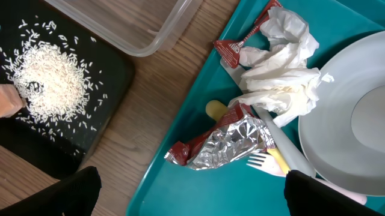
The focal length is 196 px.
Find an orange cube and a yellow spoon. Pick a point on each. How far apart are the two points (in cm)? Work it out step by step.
Orange cube: pixel (9, 98), depth ≈ 25.6 cm
Yellow spoon: pixel (214, 109), depth ≈ 24.4 cm
Offset across the image ≈ 27.0 cm
Depth offset = 25.6 - 24.4 = 1.2 cm
Total distance = √(offset across the image² + depth offset²) = √(27.0² + 1.2²) = 27.0 cm
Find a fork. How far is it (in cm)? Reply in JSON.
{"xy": [261, 162], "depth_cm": 24.9}
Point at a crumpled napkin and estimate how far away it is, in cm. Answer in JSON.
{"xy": [282, 78], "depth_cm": 17.9}
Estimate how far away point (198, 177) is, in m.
0.271
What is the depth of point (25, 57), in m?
0.260
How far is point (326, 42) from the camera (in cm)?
21.7
